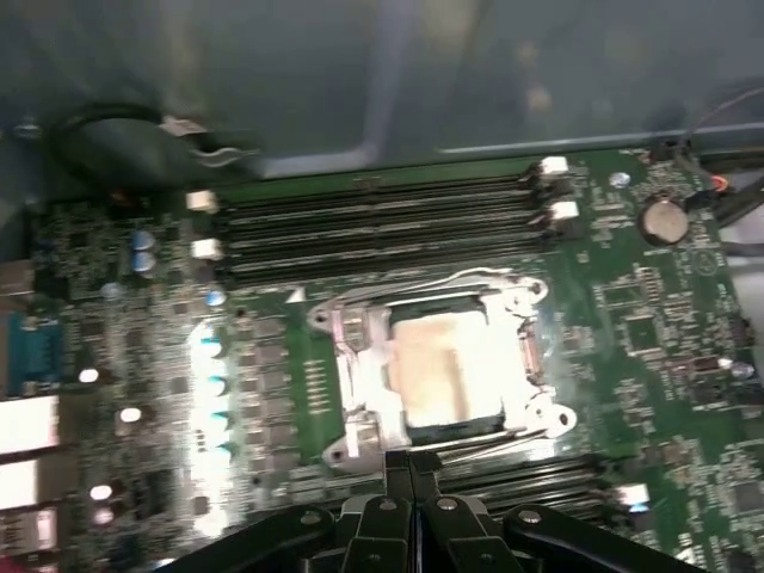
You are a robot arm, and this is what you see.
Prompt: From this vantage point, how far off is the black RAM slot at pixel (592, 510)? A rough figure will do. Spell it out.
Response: nineteen centimetres

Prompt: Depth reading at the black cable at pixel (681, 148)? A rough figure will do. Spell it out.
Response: twenty-one centimetres

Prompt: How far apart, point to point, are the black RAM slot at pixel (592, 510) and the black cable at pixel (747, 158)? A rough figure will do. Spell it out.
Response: twenty centimetres

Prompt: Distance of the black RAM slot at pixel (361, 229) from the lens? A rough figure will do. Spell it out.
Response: twenty-one centimetres

